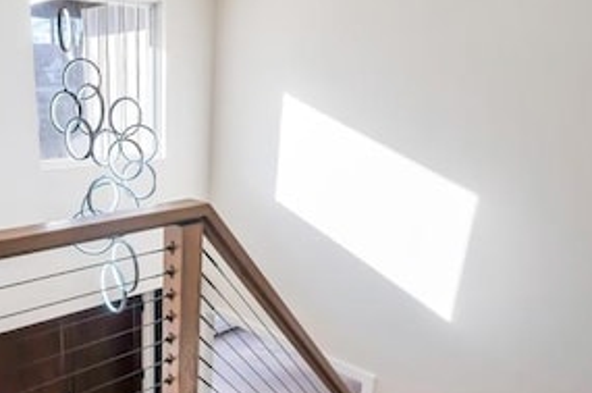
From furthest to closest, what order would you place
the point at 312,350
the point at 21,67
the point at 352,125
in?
1. the point at 352,125
2. the point at 21,67
3. the point at 312,350

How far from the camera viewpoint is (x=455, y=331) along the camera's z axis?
3.84 metres

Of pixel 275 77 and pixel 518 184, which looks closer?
pixel 518 184

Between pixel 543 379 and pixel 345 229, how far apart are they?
5.00ft

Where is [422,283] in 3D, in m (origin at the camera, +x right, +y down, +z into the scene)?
(0.79, 0.61, 3.94)

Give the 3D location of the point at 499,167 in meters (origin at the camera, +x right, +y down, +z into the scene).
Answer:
(1.11, -0.13, 3.65)

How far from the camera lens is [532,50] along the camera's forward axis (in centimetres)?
351

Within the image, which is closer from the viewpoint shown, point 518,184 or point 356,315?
point 518,184

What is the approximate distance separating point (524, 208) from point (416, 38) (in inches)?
48.3

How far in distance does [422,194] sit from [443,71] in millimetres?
753

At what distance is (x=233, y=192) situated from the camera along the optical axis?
4.88 m

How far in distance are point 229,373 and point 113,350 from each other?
7.15 feet

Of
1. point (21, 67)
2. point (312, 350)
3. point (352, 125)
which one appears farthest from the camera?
point (352, 125)

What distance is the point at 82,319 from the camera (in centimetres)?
439

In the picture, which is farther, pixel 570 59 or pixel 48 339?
pixel 48 339

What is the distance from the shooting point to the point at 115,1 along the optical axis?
4.00 meters

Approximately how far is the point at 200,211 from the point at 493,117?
2.60m

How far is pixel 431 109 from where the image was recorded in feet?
12.6

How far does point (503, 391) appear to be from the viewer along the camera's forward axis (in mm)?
3701

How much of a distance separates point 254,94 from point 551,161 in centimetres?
216

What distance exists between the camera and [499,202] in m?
3.66

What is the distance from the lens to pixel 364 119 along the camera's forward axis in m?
4.10

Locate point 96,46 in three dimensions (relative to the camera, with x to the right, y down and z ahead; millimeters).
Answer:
(-1540, -1145, 4050)
